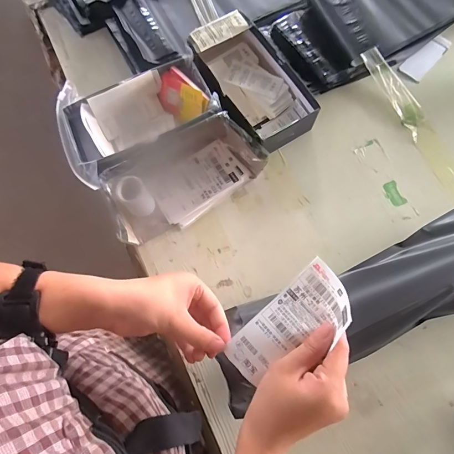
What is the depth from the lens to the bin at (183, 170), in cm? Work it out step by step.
Edge pixels: (114, 226), (266, 150)
True span parallel to the image plane ~ 25.4 cm
Span in pixels = sqrt((266 - 114)**2 + (226 - 150)**2) = 170 px
Focal length ~ 330 px
Depth = focal length * true span / span in pixels = 330 * 25.4 / 170 = 49.3 cm
